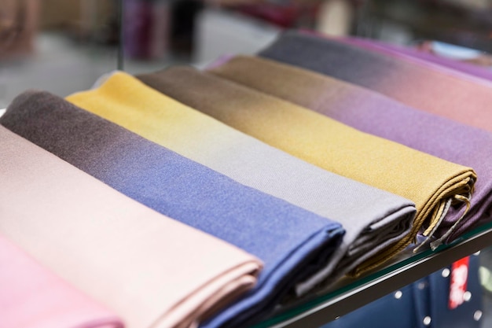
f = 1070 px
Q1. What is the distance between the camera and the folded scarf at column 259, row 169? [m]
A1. 0.856 metres.

